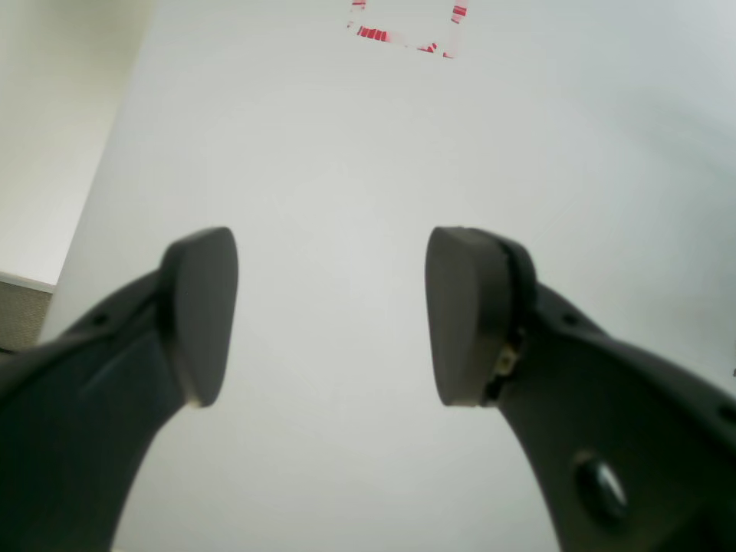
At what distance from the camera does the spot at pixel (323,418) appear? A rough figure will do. 26 centimetres
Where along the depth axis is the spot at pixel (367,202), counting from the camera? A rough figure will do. 29 centimetres
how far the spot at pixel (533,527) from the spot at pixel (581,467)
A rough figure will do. 22 centimetres
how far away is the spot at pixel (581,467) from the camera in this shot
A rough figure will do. 7 centimetres
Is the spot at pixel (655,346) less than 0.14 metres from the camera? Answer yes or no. no
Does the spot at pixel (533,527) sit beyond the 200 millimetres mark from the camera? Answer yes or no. yes
